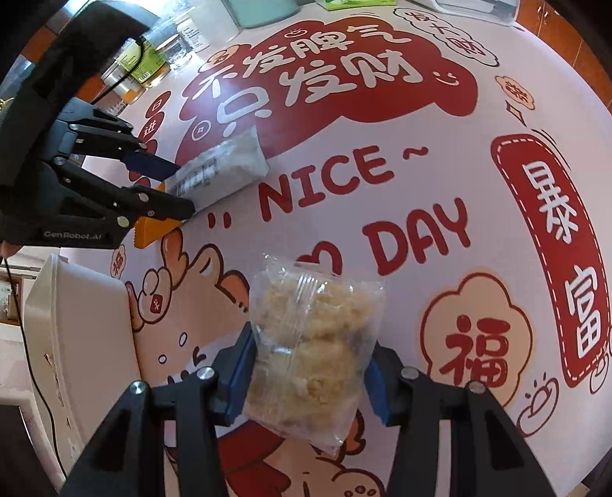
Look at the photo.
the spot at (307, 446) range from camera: 4.3 inches
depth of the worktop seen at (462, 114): 5.6 inches
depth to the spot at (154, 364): 6.0 inches
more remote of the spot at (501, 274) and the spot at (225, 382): the spot at (501, 274)
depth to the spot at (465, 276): 4.5 inches
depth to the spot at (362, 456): 3.9 inches
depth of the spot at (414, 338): 4.5 inches
